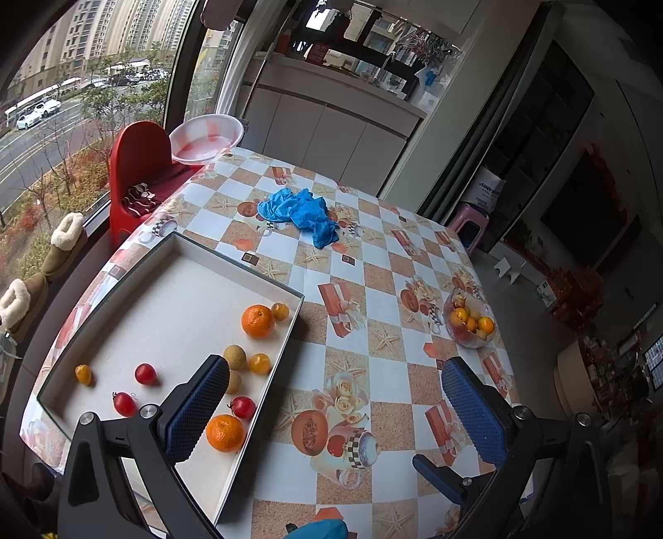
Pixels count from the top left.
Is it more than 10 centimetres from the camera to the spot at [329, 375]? yep
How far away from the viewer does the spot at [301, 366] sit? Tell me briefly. Looks like 29.6 centimetres.
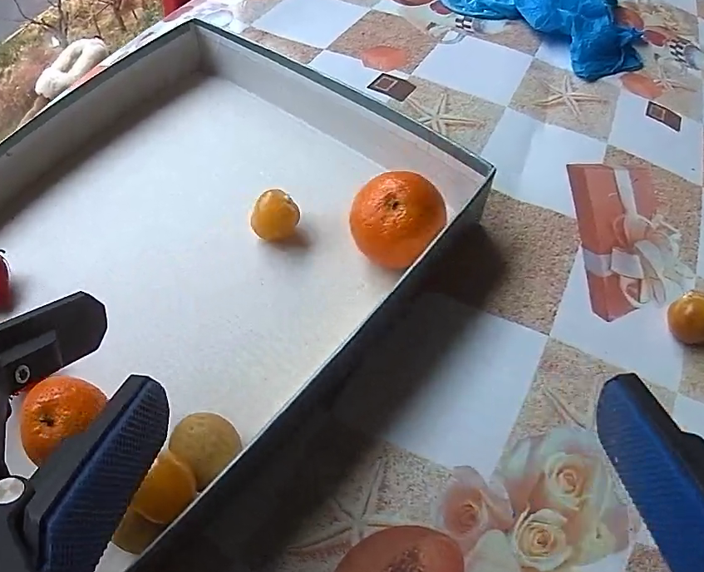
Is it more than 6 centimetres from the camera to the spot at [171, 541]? yep
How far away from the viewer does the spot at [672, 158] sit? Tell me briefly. Looks like 25.2 centimetres.
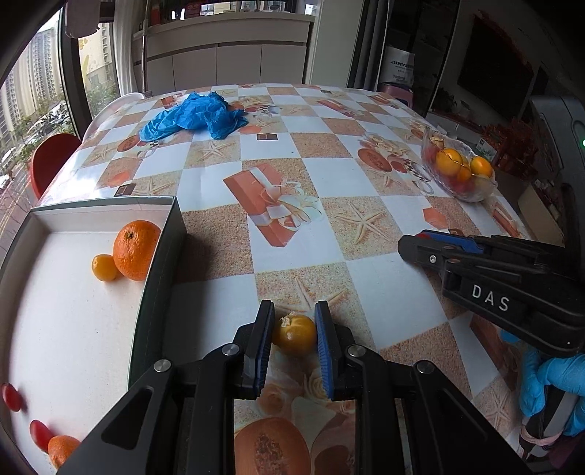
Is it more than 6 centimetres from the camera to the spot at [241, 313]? yep
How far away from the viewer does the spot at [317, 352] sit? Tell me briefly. Looks like 11.8 centimetres.
